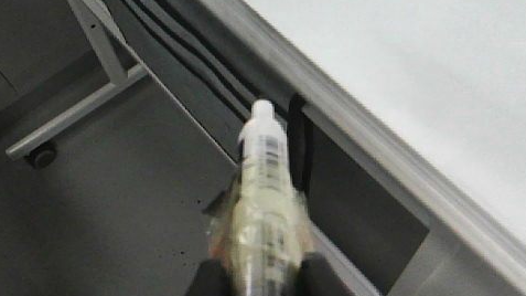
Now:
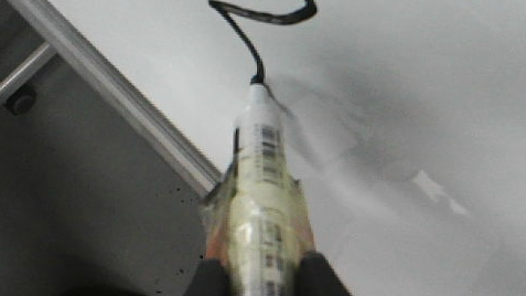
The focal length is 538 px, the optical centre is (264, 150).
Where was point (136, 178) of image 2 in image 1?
[142, 238]
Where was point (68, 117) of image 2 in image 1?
[86, 175]
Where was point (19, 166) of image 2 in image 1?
[29, 215]
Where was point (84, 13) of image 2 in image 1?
out of view
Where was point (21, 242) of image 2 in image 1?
[16, 290]
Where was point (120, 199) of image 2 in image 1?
[123, 257]
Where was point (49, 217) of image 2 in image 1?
[49, 267]
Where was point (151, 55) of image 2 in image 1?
out of view
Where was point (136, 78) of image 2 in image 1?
[271, 15]
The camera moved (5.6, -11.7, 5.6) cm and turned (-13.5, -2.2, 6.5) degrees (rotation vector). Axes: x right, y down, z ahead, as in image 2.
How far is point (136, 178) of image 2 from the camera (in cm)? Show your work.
Same point in image 1: (142, 238)
Lens distortion: small
Without the rotation = (142, 238) rotated by (13.5, 2.2, -6.5) degrees = (168, 122)
Disparity in y = 122 - 178 = -56 px
Pixels from centre = 122 - 150 = -28 px
Depth = (focal length · move down - pixels from centre · move ahead) / disparity = (538 · (-11.7) - (-28) · 5.6) / (-56) = (-6294.6 - (-156.8)) / (-56) = -6137.8 / (-56) = 109.6 cm
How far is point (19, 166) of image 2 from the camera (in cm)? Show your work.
Same point in image 1: (29, 215)
Lens distortion: small
Without the rotation = (29, 215) rotated by (13.5, 2.2, -6.5) degrees = (56, 112)
Disparity in y = 112 - 166 = -54 px
Pixels from centre = 112 - 150 = -38 px
Depth = (focal length · move down - pixels from centre · move ahead) / disparity = (538 · (-11.7) - (-38) · 5.6) / (-54) = (-6294.6 - (-212.8)) / (-54) = -6081.8 / (-54) = 112.6 cm
